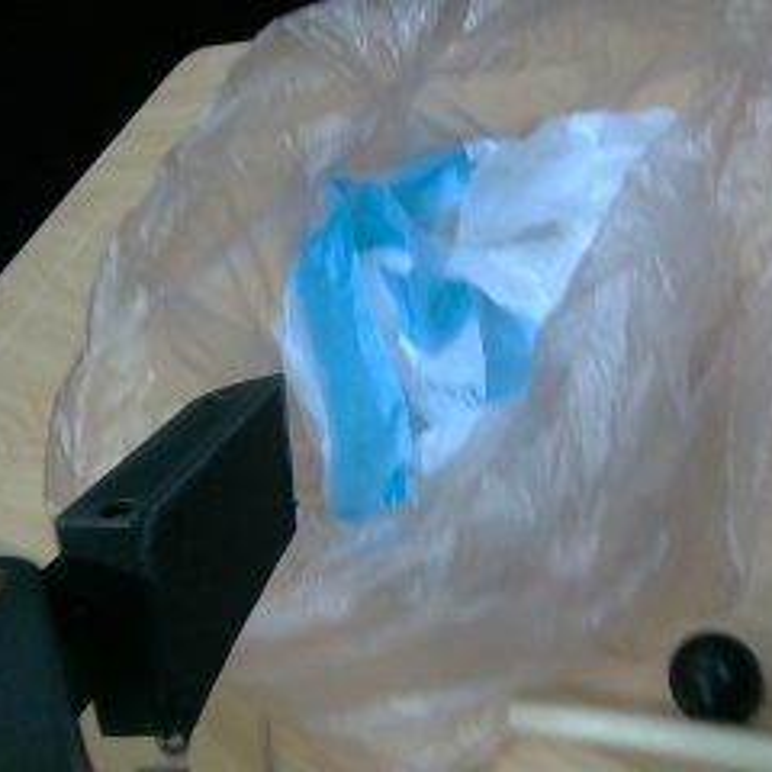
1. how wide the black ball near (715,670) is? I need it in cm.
2.3 centimeters
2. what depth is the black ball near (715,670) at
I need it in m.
0.182 meters
